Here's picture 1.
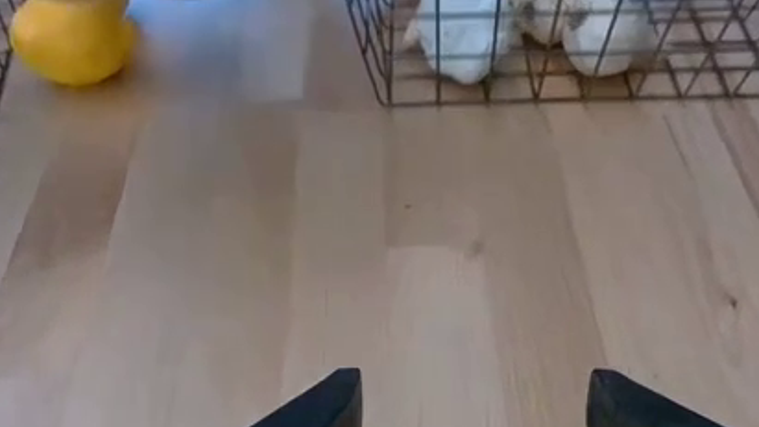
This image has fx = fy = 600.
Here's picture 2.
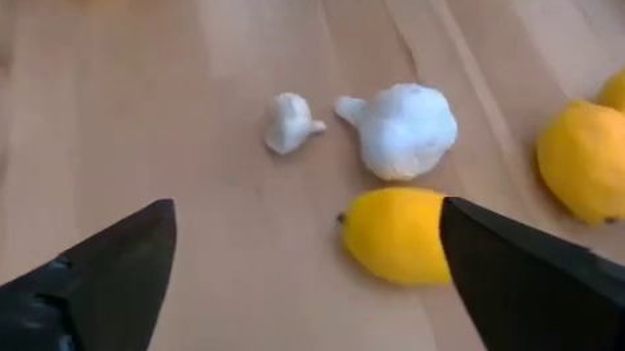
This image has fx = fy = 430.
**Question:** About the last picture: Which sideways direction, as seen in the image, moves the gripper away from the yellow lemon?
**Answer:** left

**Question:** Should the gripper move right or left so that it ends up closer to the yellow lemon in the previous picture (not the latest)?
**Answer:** left

